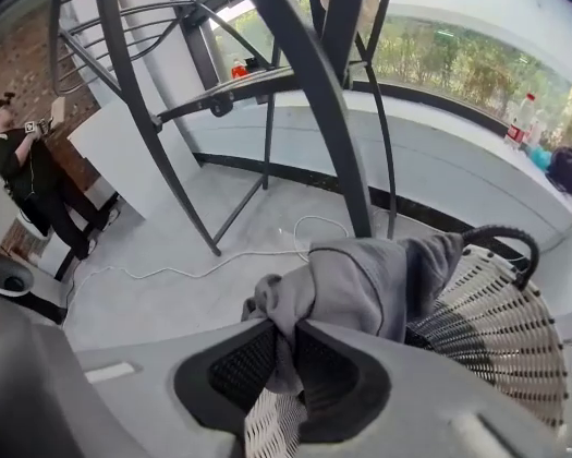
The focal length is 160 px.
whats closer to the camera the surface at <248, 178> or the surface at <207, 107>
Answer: surface at <207, 107>
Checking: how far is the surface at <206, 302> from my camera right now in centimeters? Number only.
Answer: 55.9
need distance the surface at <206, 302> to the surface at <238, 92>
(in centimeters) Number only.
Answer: 64.6
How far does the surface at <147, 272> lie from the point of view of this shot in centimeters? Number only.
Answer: 69.8
